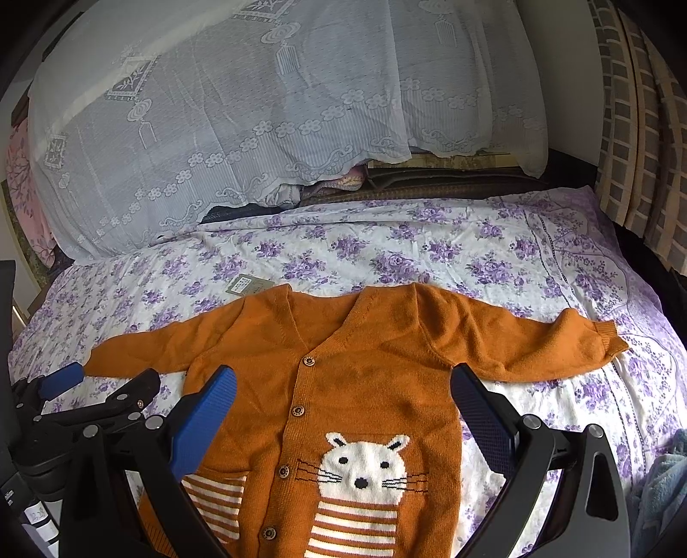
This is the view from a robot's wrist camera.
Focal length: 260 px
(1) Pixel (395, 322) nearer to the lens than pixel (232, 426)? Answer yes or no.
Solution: No
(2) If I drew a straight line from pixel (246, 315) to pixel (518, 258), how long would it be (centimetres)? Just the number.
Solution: 44.9
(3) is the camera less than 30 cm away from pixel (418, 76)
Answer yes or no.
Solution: No
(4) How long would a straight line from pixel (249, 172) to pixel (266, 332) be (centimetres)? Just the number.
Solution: 48.5
